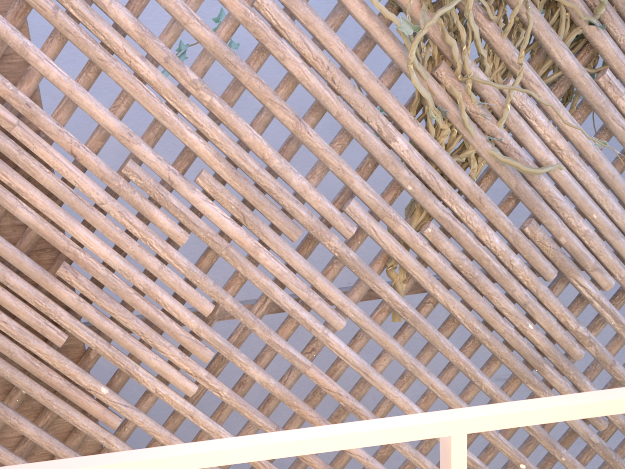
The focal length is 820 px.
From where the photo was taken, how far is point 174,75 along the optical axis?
1.74 meters

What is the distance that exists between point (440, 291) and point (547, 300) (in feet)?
0.90

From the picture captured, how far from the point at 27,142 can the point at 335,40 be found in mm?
629

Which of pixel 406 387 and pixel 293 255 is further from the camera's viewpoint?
pixel 406 387

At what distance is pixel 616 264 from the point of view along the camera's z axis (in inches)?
80.7

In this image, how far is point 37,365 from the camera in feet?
5.51

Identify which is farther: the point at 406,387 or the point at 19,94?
the point at 406,387

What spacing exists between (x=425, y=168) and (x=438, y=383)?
1.54ft

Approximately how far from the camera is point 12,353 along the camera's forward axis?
1664mm

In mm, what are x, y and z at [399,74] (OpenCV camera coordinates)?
(176, -308, 1938)

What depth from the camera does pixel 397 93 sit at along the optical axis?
335cm

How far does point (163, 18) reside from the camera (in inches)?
125

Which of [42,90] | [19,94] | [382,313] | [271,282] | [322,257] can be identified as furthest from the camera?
[322,257]

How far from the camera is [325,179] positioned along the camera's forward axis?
3321mm

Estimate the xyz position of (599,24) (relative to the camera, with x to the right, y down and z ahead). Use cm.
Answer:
(59, -40, 199)

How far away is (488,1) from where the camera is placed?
195 centimetres

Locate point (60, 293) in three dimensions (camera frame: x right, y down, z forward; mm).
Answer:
(-507, 112, 1689)

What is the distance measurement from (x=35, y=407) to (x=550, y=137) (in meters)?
1.26

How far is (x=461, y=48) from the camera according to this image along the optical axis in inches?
75.2

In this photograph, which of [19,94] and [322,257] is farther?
[322,257]

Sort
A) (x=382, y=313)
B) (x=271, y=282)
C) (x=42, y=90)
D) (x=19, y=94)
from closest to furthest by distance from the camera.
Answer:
(x=19, y=94)
(x=271, y=282)
(x=382, y=313)
(x=42, y=90)

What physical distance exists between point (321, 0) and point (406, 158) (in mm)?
1526

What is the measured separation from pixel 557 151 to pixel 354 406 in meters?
0.70
